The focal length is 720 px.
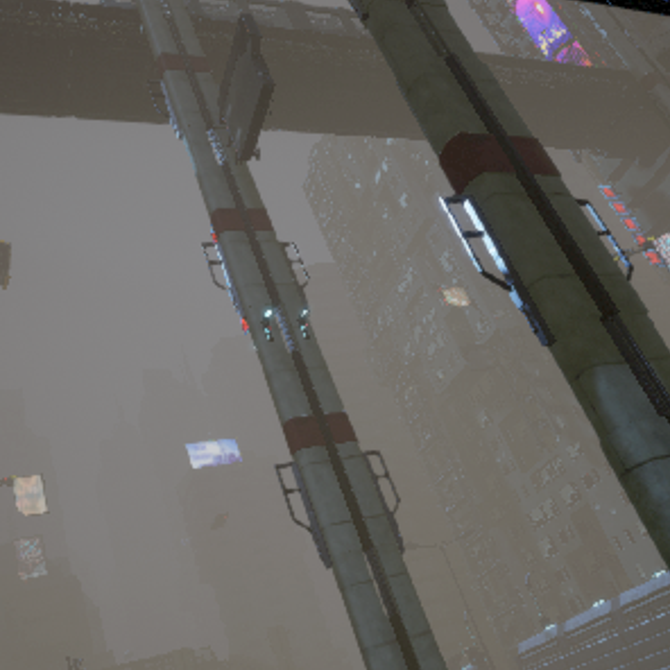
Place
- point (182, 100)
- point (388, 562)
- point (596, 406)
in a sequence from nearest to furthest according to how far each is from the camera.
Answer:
point (596, 406) < point (388, 562) < point (182, 100)

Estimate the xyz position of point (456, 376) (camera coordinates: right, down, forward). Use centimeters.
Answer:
(1280, 495, 7880)

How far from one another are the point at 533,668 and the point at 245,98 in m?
47.1

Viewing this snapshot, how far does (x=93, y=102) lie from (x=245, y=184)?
13255 millimetres

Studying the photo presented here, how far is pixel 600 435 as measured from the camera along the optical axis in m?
11.8

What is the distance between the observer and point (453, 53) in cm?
1648

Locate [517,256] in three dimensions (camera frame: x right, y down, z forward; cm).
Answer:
(318, -128, 1336)

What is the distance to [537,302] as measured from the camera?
12921mm

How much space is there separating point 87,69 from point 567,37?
4447 cm

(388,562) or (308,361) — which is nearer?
(388,562)

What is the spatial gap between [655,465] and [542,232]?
4768mm

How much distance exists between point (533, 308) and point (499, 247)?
1403 mm

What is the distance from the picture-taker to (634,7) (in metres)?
3.81

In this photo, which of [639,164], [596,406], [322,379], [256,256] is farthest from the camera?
[639,164]

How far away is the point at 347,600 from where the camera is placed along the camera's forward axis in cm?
1942

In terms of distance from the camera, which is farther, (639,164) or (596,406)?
(639,164)

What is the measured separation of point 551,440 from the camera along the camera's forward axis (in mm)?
74751

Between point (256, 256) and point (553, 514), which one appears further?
point (553, 514)

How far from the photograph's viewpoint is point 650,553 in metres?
61.4

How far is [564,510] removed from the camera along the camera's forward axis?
69.6 metres

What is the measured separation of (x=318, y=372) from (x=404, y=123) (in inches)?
1021

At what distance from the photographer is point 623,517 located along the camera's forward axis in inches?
2509

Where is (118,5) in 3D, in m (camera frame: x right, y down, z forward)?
(-10.20, -15.08, 35.42)
